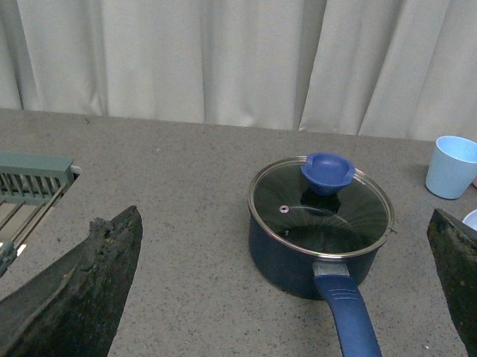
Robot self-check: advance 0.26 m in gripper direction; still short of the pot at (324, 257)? no
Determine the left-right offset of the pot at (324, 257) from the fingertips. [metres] right: 0.062 m
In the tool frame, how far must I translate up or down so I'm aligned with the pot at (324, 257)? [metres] down: 0.185 m
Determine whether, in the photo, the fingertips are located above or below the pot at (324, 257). above
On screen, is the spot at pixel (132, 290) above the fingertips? no
